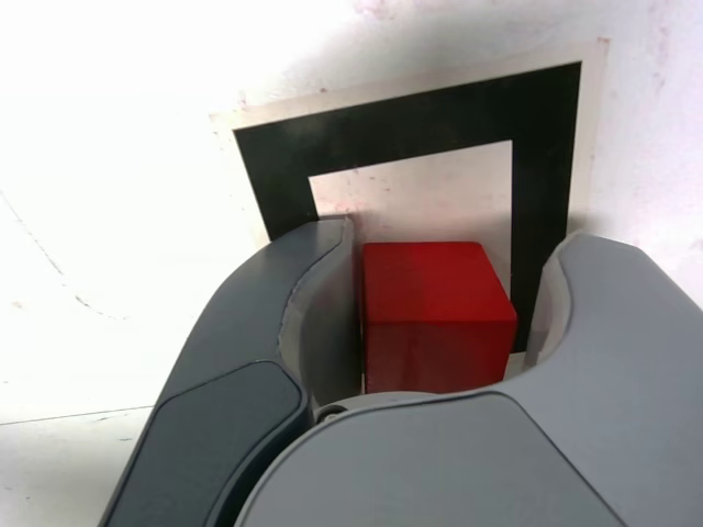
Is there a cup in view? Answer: No, there's no cup.
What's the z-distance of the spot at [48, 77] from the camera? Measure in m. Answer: ~0.116 m.
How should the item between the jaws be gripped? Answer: Close gently on its opposite sides.
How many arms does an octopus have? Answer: Eight arms.
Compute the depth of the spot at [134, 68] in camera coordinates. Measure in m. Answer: ~0.115 m.
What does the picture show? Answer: A red cube sits between the grey jaws of a gripper, on a white surface with a thick black angular marking.
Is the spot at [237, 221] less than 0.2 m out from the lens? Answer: Yes.
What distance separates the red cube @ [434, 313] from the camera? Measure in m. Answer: ~0.114 m.
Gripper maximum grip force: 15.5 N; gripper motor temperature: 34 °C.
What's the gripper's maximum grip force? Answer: The gripper's maximum grip force is 15.5 N.
